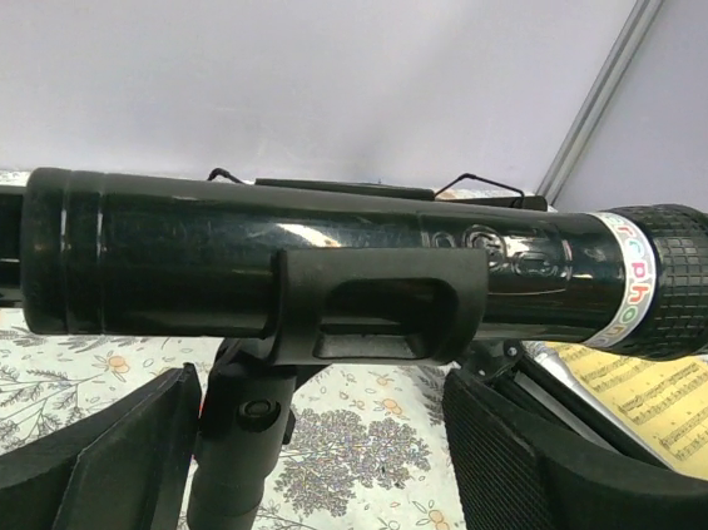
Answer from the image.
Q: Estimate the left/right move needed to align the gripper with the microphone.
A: 0.031 m to the left
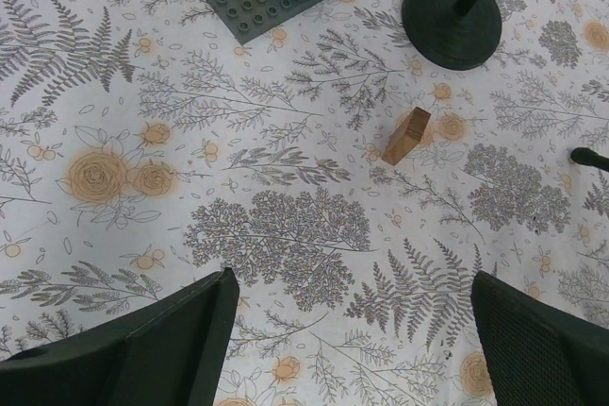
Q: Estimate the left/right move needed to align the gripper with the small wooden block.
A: 0.042 m to the right
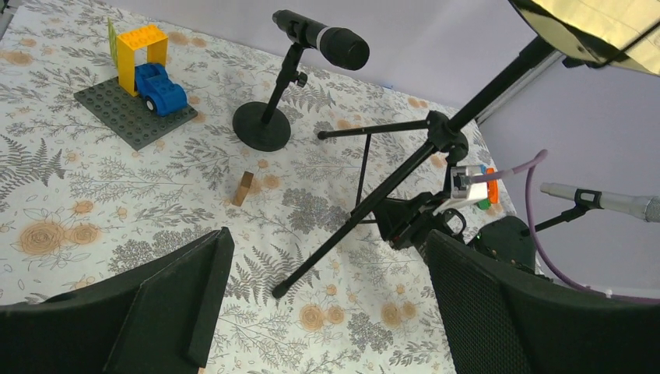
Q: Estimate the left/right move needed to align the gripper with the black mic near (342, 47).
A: 0.015 m to the right
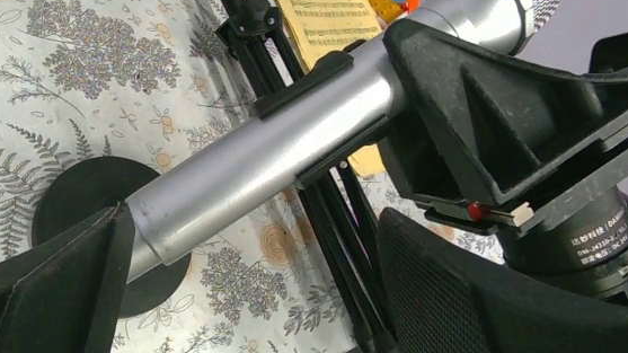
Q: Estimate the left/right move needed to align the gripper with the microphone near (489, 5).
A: 0.100 m to the right
